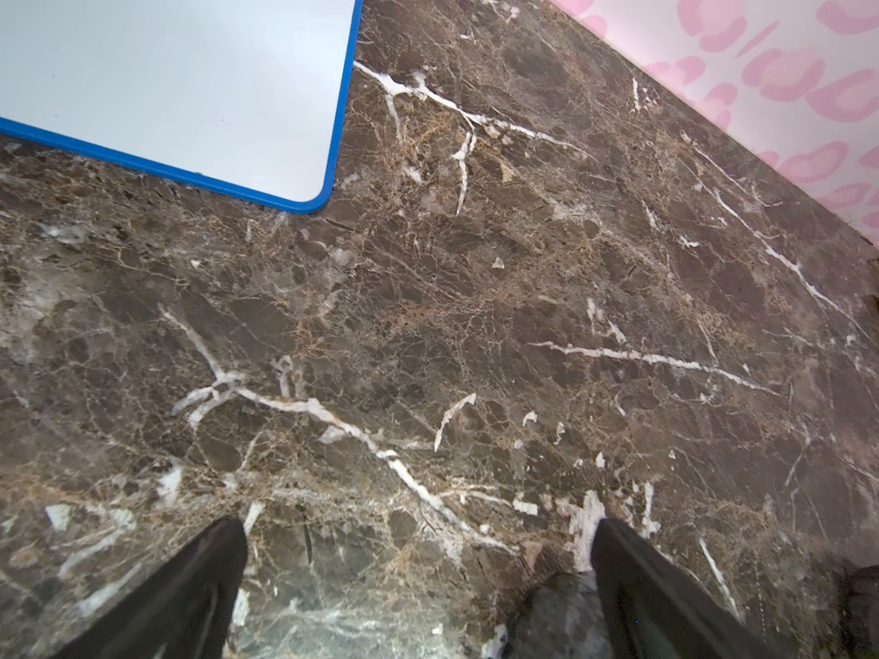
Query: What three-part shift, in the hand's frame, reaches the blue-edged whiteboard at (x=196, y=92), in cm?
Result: Left 12.7 cm, then up 10.6 cm, then forward 18.5 cm
